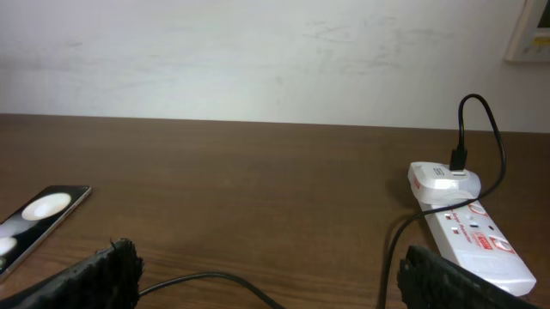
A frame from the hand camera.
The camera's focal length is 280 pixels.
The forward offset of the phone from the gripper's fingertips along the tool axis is 20.4 cm.
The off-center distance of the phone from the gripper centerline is 30.9 cm left.
